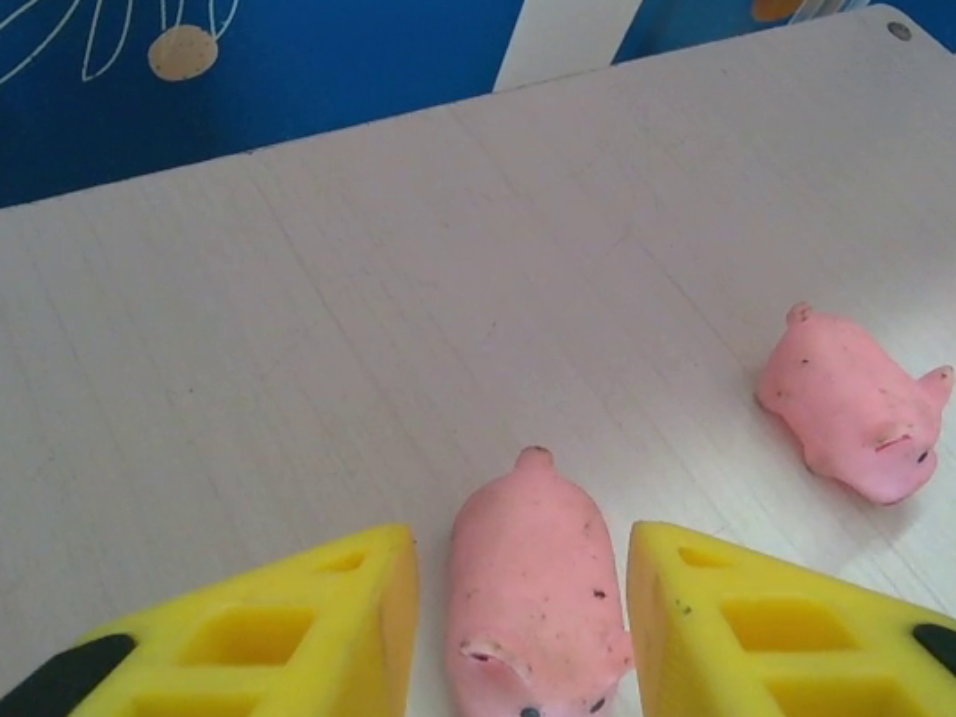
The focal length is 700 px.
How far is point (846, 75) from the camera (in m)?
0.289
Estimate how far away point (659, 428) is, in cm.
16.6
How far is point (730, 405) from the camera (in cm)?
17.6
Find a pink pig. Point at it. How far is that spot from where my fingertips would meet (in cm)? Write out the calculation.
Where the fingertips would meet: at (522, 557), depth: about 9.4 cm
Pink pig: at (864, 421), depth: about 15.7 cm
Forward = object depth - fingertip depth = 15.7 - 9.4 = 6.3 cm
Right of the fingertips: about 7.8 cm
Down from the fingertips: about -0.7 cm
Straight-line distance = sqrt(forward^2 + right^2 + down^2) = sqrt(6.3^2 + 7.8^2 + (-0.7)^2) = 10.1 cm
